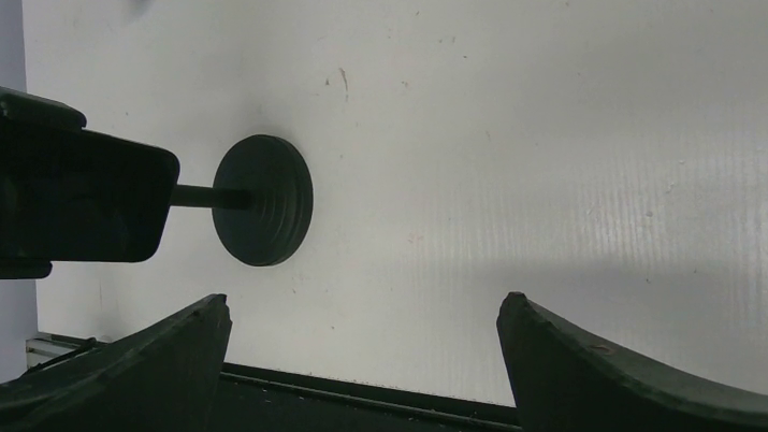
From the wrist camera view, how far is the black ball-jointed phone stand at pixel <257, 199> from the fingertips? ~0.262 meters
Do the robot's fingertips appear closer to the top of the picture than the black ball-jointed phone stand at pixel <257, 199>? no
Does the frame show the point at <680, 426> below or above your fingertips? below
